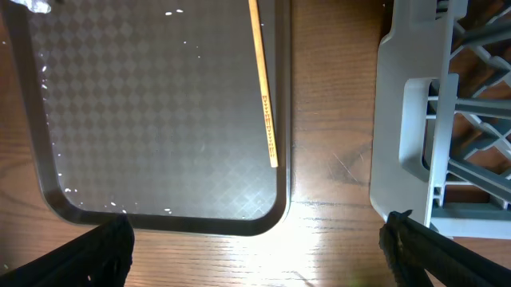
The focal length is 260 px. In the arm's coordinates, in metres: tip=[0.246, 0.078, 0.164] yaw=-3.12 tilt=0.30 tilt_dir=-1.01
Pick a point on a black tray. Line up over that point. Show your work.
Black tray: at (137, 68)
Going straight down, the gripper lands at: (281, 148)
Gap right in the image ≈ -0.151 m
Gap up in the image ≈ 0.081 m
Image right, in the arm's axes = (cos(yaw), sin(yaw)) = (cos(-3.12), sin(-3.12)) = (-1.000, -0.022)
Image up, in the arm's axes = (-sin(yaw), cos(yaw)) = (0.022, -1.000)
Move = gap right × image right + gap up × image up = -0.151 × (-1.000, -0.022) + 0.081 × (0.022, -1.000) = (0.153, -0.078) m
New position = tip + move = (0.246, 0.078) + (0.153, -0.078) = (0.399, 0.000) m
Length of the move = √(0.153² + (-0.078)²) = 0.172 m
Lined up to begin with (within 0.02 m)? 0.172 ≥ 0.02, so no
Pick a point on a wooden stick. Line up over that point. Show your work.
Wooden stick: at (274, 163)
Going straight down, the gripper lands at: (281, 148)
Gap right in the image ≈ -0.006 m
Gap up in the image ≈ -0.017 m
Image right, in the arm's axes = (cos(yaw), sin(yaw)) = (cos(-3.12), sin(-3.12)) = (-1.000, -0.022)
Image up, in the arm's axes = (-sin(yaw), cos(yaw)) = (0.022, -1.000)
Move = gap right × image right + gap up × image up = -0.006 × (-1.000, -0.022) + (-0.017) × (0.022, -1.000) = (0.006, 0.017) m
New position = tip + move = (0.246, 0.078) + (0.006, 0.017) = (0.252, 0.095) m
Length of the move = √(0.006² + 0.017²) = 0.018 m
Lined up to begin with (within 0.02 m)? 0.018 < 0.02, so yes
